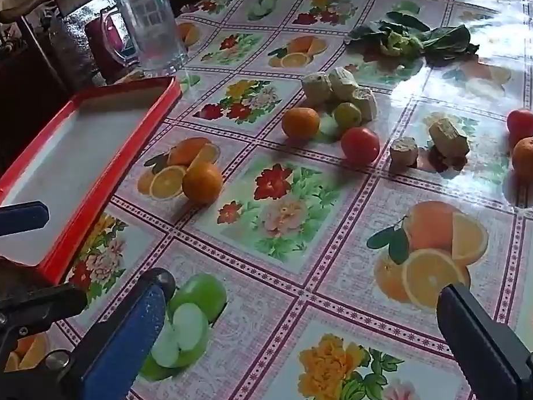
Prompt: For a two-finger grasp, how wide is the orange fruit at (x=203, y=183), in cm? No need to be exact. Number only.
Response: 3

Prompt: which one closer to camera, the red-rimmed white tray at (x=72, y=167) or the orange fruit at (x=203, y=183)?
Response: orange fruit

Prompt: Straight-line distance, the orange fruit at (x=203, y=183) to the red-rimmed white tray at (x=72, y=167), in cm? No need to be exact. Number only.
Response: 23

